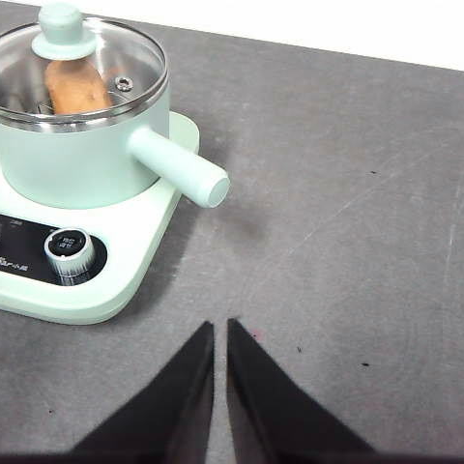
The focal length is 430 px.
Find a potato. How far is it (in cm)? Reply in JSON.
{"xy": [76, 87], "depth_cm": 34.8}
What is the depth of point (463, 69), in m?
0.684
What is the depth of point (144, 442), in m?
0.068
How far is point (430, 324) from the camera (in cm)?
37.8
